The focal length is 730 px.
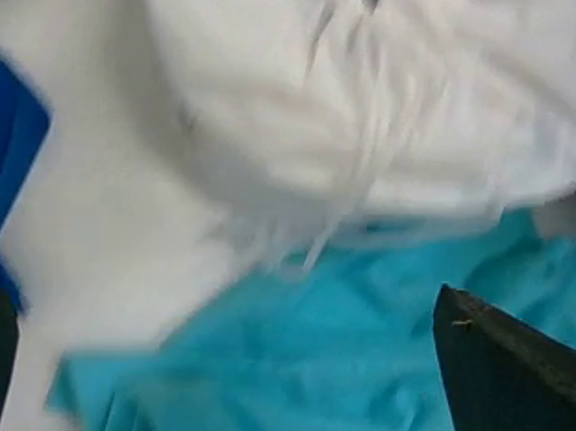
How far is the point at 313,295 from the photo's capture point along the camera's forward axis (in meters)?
0.279

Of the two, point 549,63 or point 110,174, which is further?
point 110,174

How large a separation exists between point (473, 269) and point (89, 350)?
0.151 m

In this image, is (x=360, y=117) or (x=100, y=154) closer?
(x=360, y=117)

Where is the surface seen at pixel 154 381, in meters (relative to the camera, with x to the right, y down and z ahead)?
(-0.047, 0.059, 0.253)

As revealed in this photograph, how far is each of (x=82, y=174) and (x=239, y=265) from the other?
68mm

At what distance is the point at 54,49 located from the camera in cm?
26.5

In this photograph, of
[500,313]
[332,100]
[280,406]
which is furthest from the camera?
[280,406]

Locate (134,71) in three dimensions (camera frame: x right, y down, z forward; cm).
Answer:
(-5.8, -5.4, 27.1)

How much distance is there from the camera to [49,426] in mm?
264

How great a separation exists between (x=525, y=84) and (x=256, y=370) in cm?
14.3

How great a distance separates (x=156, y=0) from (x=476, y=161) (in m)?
0.091

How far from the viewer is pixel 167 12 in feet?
0.577

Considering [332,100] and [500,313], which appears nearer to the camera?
[500,313]

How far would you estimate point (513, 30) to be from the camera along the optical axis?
0.187m

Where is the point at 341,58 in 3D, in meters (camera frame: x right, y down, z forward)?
(0.013, -0.039, 0.180)

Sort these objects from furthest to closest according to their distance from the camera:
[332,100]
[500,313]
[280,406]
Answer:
[280,406]
[332,100]
[500,313]

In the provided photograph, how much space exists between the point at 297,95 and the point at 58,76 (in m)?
0.127

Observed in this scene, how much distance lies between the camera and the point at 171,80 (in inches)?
7.40

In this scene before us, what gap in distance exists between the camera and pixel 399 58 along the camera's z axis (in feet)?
0.598

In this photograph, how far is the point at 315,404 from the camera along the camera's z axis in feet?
0.893

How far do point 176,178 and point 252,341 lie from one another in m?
0.068

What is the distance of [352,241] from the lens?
0.274 meters
